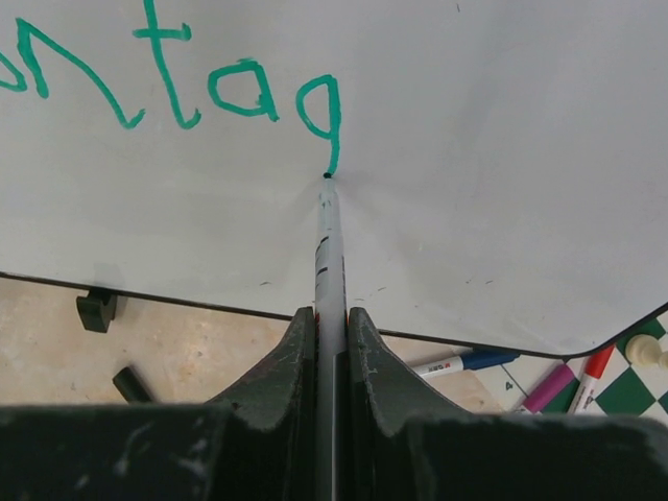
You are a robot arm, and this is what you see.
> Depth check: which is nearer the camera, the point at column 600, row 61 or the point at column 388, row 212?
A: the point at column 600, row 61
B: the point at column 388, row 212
A
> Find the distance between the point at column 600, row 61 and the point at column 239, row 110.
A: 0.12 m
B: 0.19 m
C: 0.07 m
A
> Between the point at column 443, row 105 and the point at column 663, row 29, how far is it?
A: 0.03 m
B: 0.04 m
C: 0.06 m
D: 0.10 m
C
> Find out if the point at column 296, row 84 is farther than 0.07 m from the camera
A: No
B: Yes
B
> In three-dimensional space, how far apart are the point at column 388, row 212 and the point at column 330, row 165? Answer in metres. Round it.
0.04 m.
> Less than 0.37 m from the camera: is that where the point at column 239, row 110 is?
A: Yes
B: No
A
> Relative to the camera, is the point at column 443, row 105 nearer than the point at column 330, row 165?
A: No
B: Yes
B
